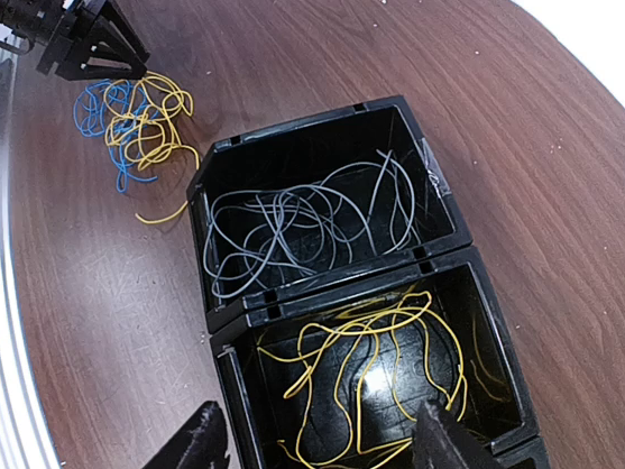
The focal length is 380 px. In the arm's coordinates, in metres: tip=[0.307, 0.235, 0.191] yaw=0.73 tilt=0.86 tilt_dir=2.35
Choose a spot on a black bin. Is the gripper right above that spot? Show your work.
Black bin: pixel (300, 152)
Spot straight below the gripper: (335, 403)
Gap right in the image ≈ -0.018 m
Gap up in the image ≈ 0.175 m
Image right, in the arm's axes = (cos(yaw), sin(yaw)) = (cos(0.73), sin(0.73)) = (0.745, 0.667)
Image up, in the arm's axes = (-sin(yaw), cos(yaw)) = (-0.667, 0.745)
Move = gap right × image right + gap up × image up = -0.018 × (0.745, 0.667) + 0.175 × (-0.667, 0.745) = (-0.130, 0.118) m
Goal = tip + move = (0.307, 0.235) + (-0.130, 0.118) = (0.177, 0.353) m
Distance to move = √((-0.130)² + 0.118²) = 0.176 m
Lined up (within 0.02 m)? 0.176 ≥ 0.02, so no
